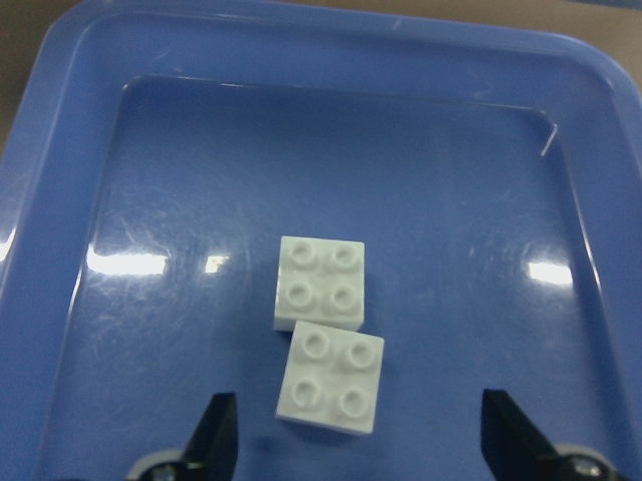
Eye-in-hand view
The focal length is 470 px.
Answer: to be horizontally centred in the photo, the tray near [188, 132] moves right.
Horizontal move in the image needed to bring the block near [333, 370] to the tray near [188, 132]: left.
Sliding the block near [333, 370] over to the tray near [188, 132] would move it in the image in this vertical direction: up.
